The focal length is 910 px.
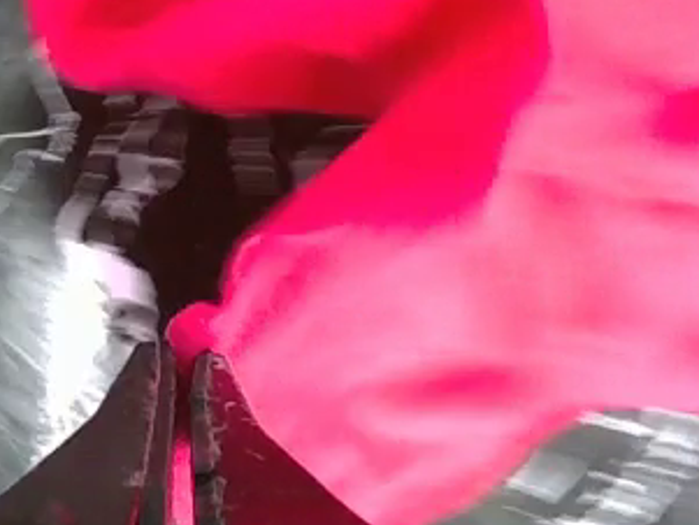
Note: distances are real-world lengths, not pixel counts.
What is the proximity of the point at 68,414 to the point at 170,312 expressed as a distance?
42 mm

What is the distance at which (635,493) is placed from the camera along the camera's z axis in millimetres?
354

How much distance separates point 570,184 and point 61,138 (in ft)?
0.45

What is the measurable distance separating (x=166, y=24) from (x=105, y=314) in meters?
0.08

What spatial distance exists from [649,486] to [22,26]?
0.28 m

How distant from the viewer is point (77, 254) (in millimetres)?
236

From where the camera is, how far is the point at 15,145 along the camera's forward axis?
220 millimetres

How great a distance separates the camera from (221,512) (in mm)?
81

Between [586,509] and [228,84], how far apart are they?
21.4cm

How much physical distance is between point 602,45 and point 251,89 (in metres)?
0.09

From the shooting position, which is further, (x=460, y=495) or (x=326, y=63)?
(x=460, y=495)

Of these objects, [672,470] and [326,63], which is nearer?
[326,63]

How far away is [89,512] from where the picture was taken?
7.8cm

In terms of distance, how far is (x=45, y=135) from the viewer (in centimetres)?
22.3

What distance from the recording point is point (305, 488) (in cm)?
8.9

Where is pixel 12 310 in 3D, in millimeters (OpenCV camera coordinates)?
(-91, 13, 234)

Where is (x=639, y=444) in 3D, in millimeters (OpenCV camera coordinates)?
(102, 65, 346)

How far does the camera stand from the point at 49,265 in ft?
0.77

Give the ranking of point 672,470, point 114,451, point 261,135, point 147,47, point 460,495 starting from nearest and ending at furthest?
point 114,451 → point 147,47 → point 261,135 → point 460,495 → point 672,470

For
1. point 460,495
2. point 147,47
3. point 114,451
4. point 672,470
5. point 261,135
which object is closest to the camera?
point 114,451

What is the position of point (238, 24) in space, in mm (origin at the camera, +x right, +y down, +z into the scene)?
(-27, -57, 215)

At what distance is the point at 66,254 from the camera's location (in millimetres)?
235

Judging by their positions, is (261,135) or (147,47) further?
(261,135)
